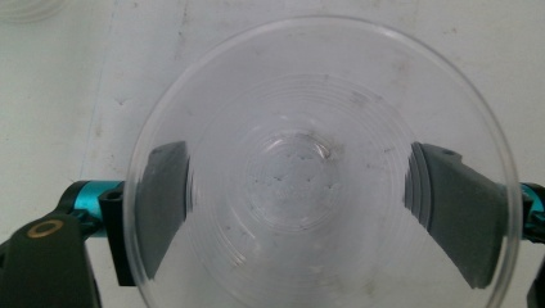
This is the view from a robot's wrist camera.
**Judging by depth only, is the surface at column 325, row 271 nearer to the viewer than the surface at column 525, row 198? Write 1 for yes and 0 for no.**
0

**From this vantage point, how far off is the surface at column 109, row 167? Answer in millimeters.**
Estimated at 141 mm.

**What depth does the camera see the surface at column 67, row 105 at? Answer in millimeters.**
It's about 143 mm away.

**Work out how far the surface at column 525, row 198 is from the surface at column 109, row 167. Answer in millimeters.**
Close to 163 mm.

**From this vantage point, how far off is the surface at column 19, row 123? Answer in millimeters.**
That's 142 mm.

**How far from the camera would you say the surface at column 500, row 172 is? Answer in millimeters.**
126 mm.

